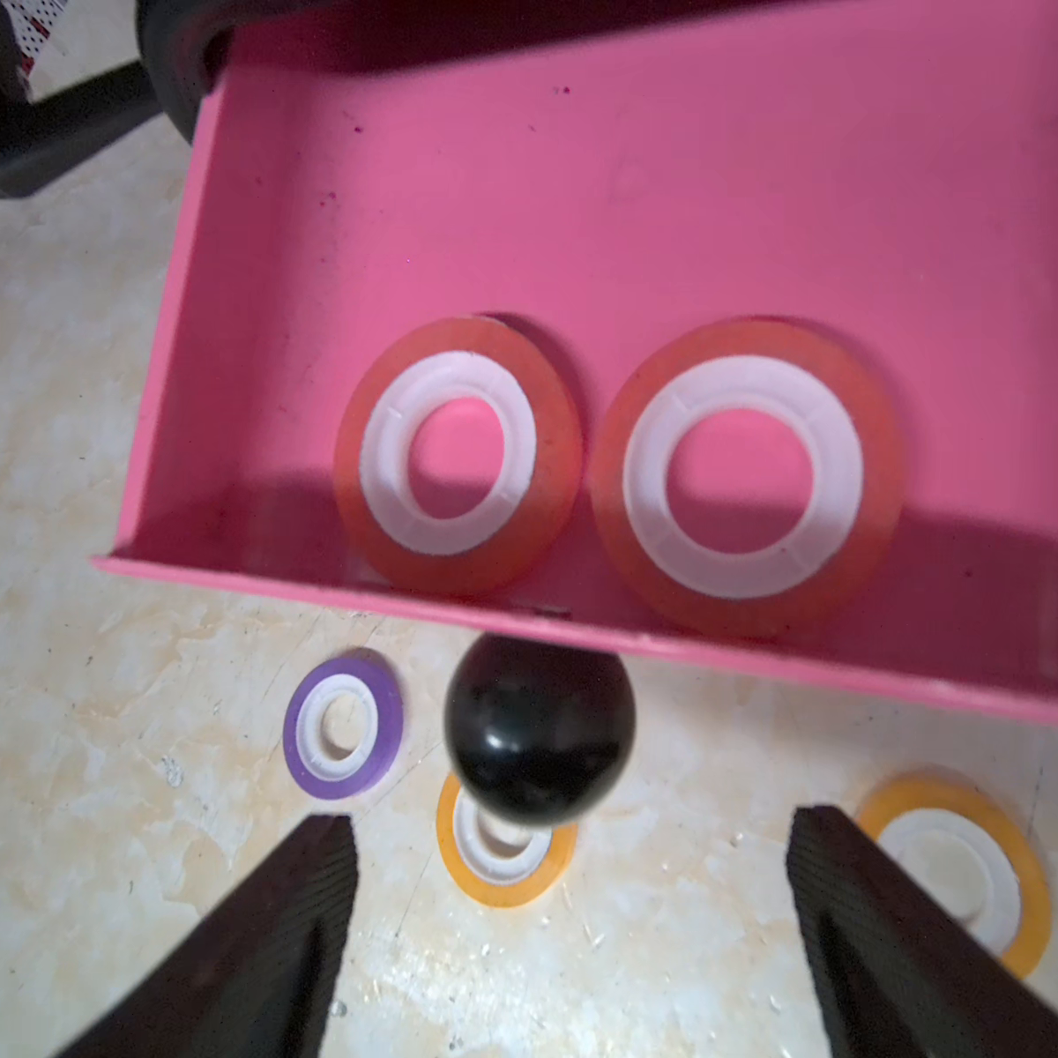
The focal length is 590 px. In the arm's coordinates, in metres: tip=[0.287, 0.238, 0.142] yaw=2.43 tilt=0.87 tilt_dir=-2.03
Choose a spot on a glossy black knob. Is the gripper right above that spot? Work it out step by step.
Glossy black knob: at (537, 703)
Spot straight below the gripper: (673, 807)
Gap right in the picture ≈ -0.001 m
Gap up in the picture ≈ 0.021 m
Picture right, in the arm's axes = (cos(yaw), sin(yaw)) = (cos(2.43), sin(2.43)) = (-0.757, 0.653)
Picture up, in the arm's axes = (-sin(yaw), cos(yaw)) = (-0.653, -0.757)
Move = gap right * picture right + gap up * picture up = -0.001 * (-0.757, 0.653) + 0.021 * (-0.653, -0.757) = (-0.013, -0.017) m
New position = tip + move = (0.287, 0.238) + (-0.013, -0.017) = (0.274, 0.221) m
Distance to move = sqrt((-0.013)^2 + (-0.017)^2) = 0.021 m
Lined up (within 0.02 m)? 0.021 >= 0.02, so no
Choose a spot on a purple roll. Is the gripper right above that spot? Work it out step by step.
Purple roll: at (331, 777)
Spot straight below the gripper: (673, 807)
Gap right in the picture ≈ -0.143 m
Gap up in the picture ≈ 0.008 m
Picture right, in the arm's axes = (cos(yaw), sin(yaw)) = (cos(2.43), sin(2.43)) = (-0.757, 0.653)
Picture up, in the arm's axes = (-sin(yaw), cos(yaw)) = (-0.653, -0.757)
Move = gap right * picture right + gap up * picture up = -0.143 * (-0.757, 0.653) + 0.008 * (-0.653, -0.757) = (0.103, -0.099) m
New position = tip + move = (0.287, 0.238) + (0.103, -0.099) = (0.390, 0.139) m
Distance to move = sqrt(0.103^2 + (-0.099)^2) = 0.143 m
Lined up (within 0.02 m)? 0.143 >= 0.02, so no
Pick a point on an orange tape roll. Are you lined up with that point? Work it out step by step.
Orange tape roll: at (466, 358)
Spot straight below the gripper: (673, 807)
Gap right in the picture ≈ -0.019 m
Gap up in the picture ≈ 0.086 m
Picture right, in the arm's axes = (cos(yaw), sin(yaw)) = (cos(2.43), sin(2.43)) = (-0.757, 0.653)
Picture up, in the arm's axes = (-sin(yaw), cos(yaw)) = (-0.653, -0.757)
Move = gap right * picture right + gap up * picture up = -0.019 * (-0.757, 0.653) + 0.086 * (-0.653, -0.757) = (-0.042, -0.078) m
New position = tip + move = (0.287, 0.238) + (-0.042, -0.078) = (0.245, 0.160) m
Distance to move = sqrt((-0.042)^2 + (-0.078)^2) = 0.089 m
Lined up (within 0.02 m)? 0.089 >= 0.02, so no
